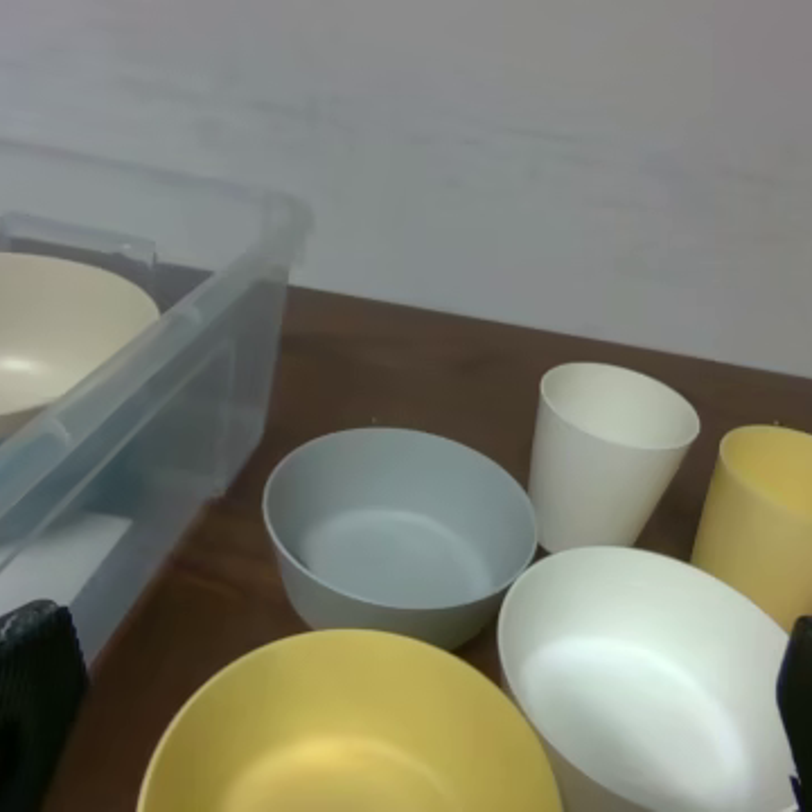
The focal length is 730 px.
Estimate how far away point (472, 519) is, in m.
0.365
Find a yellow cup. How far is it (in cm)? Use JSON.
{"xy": [774, 533], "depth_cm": 30.0}
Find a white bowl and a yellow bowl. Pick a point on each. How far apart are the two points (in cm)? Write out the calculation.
White bowl: pixel (643, 652), depth ≈ 31.8 cm
Yellow bowl: pixel (348, 722), depth ≈ 26.2 cm
Difference across the image ≈ 12.3 cm
Depth difference = 31.8 - 26.2 = 5.6 cm
Distance = √(difference across the image² + depth difference²) = √(12.3² + 5.6²) = 13.5 cm
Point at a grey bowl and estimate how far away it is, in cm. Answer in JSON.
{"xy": [398, 515], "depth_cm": 38.0}
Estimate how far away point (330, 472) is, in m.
0.361
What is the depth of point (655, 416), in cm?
37.4
